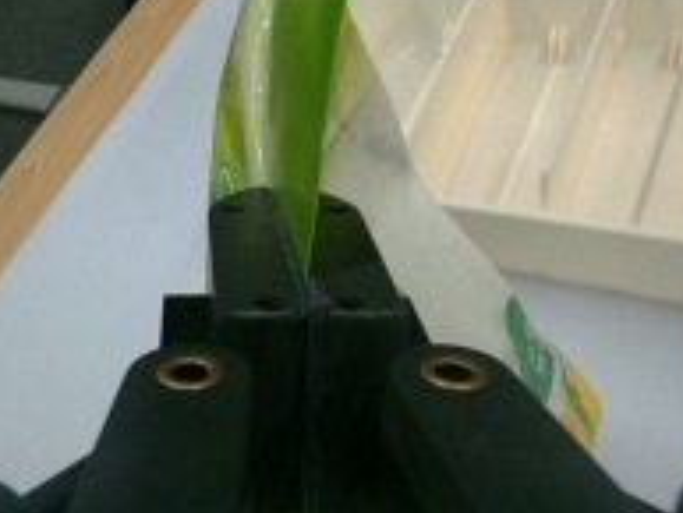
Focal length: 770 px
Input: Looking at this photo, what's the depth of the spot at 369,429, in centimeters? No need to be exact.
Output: 9 cm.
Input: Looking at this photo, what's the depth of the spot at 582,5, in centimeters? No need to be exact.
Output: 36 cm.
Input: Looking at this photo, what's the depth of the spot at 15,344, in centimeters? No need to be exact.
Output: 36 cm.
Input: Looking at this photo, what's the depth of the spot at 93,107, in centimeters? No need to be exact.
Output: 49 cm.
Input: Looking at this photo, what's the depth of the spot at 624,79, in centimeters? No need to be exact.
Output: 37 cm.
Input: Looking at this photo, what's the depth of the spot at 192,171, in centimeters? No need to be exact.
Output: 41 cm.
